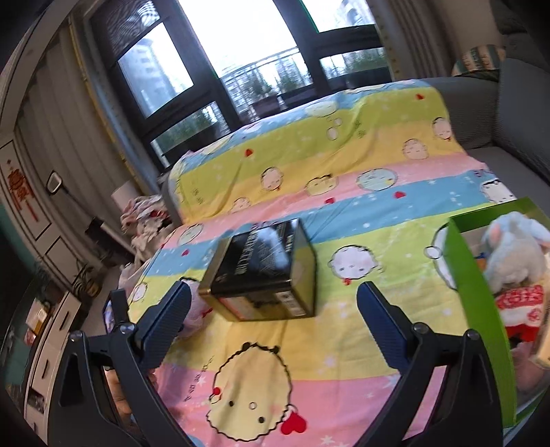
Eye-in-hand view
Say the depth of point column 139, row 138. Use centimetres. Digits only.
117.9
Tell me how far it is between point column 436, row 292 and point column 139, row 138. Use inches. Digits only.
66.5
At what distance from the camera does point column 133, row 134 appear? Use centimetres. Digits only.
113.9
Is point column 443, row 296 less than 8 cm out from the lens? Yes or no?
No.
